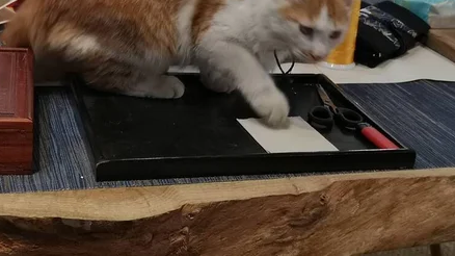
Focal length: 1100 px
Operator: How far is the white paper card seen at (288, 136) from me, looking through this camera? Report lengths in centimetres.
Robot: Roughly 158.8 cm.
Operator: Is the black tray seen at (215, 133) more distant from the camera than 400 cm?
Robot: No.
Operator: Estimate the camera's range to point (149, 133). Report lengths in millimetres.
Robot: Roughly 1562 mm.
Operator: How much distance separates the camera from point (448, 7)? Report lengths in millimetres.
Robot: Roughly 2091 mm.
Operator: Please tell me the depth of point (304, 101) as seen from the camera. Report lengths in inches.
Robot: Roughly 67.8 in.
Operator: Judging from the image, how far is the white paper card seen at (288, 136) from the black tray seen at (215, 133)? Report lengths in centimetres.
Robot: Roughly 10.5 cm.
